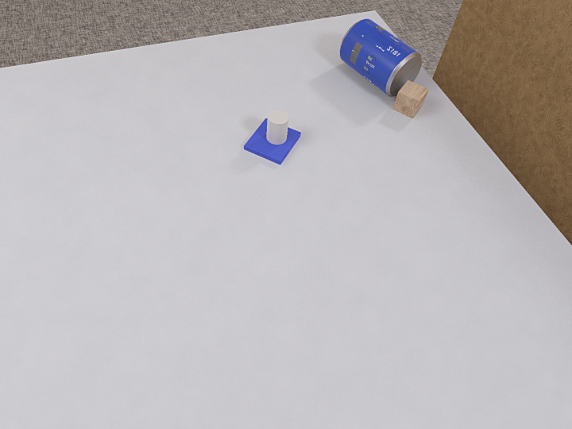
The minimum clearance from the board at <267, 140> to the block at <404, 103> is 15.7 cm.
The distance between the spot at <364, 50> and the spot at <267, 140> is 20.9 cm.
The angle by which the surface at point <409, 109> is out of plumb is 0°.
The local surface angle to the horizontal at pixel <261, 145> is 0°.
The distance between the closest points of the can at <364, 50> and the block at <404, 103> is 0.4 cm.
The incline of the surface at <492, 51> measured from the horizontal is 90°.
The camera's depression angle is 54°.
